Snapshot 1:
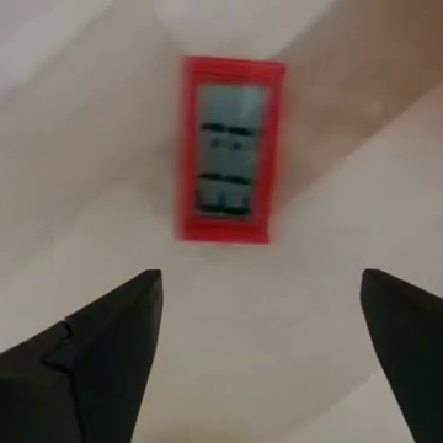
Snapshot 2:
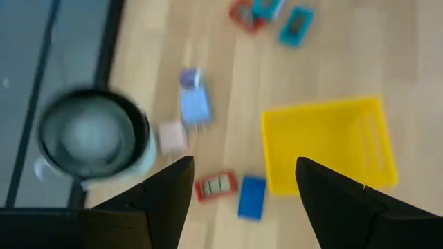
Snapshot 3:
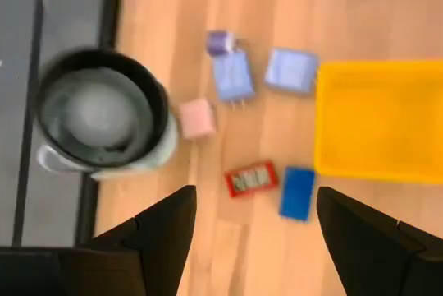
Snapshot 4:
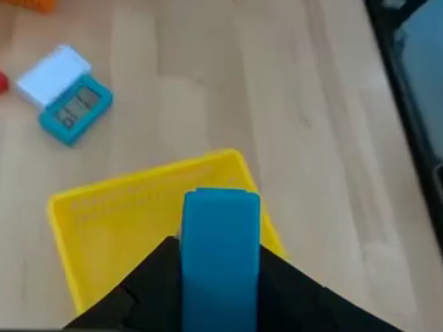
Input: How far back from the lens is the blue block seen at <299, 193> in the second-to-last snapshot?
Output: 314 mm
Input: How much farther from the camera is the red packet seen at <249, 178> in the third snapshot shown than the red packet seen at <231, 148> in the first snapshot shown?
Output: 195 mm
